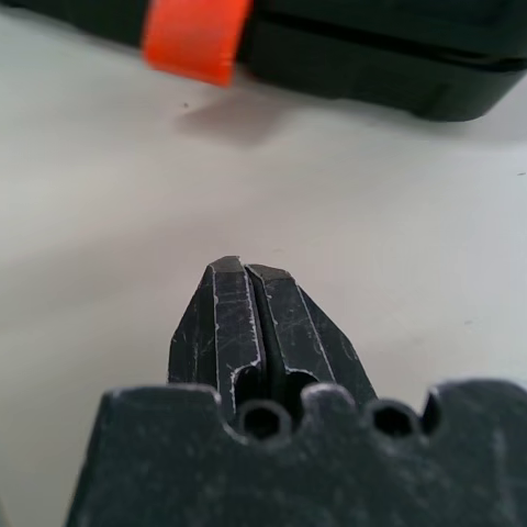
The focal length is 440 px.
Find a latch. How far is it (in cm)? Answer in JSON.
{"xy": [193, 32], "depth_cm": 13.4}
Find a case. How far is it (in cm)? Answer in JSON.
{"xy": [393, 55], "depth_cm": 14.9}
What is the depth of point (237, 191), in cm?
14.6
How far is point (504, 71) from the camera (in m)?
0.151
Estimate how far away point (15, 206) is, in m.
0.137
